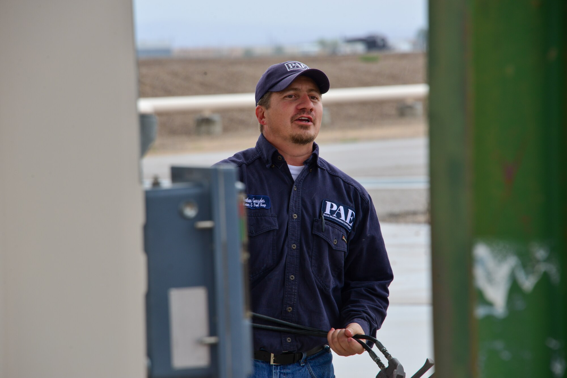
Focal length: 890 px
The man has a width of 0.44 metres.
